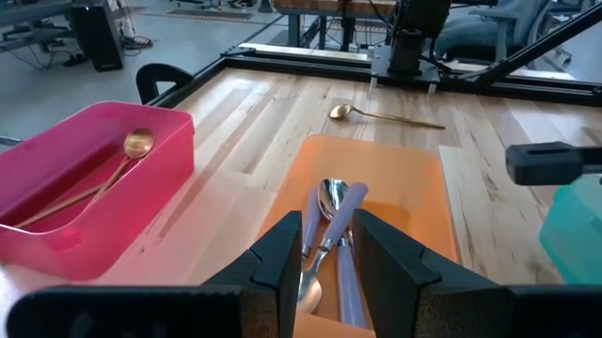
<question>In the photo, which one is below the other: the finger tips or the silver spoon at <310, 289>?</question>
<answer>the silver spoon at <310, 289></answer>
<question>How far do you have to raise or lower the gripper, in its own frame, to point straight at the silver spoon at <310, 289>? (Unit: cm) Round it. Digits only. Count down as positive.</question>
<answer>10</answer>
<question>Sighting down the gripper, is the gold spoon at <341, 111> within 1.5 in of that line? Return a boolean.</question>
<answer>false</answer>
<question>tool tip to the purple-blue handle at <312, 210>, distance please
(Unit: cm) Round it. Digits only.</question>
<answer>18</answer>
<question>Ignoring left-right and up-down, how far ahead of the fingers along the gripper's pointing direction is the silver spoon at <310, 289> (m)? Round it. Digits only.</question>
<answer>0.08</answer>
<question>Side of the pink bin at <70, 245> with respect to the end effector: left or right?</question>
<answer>left</answer>
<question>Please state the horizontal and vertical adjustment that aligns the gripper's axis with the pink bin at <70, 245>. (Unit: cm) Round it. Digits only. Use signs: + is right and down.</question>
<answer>[-17, 6]</answer>
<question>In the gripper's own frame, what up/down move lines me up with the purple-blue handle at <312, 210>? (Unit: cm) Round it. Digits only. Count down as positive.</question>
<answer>8</answer>
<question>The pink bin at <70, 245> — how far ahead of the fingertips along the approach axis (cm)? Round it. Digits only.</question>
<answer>8</answer>
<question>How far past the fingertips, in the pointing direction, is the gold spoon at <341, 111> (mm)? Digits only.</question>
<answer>392</answer>
